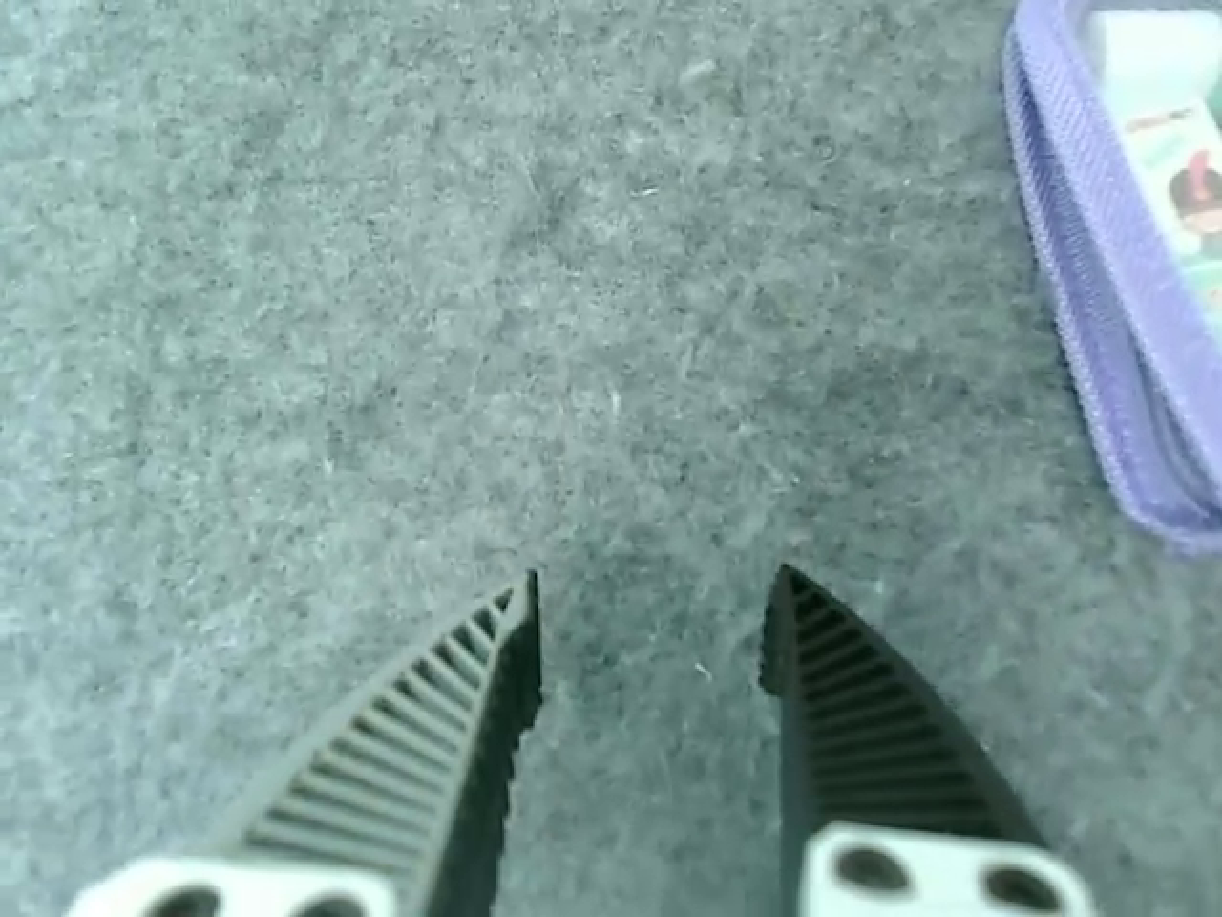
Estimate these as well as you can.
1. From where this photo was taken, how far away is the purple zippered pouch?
144 mm, roughly.
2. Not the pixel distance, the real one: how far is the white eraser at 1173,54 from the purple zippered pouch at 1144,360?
Best guess: 67 mm.
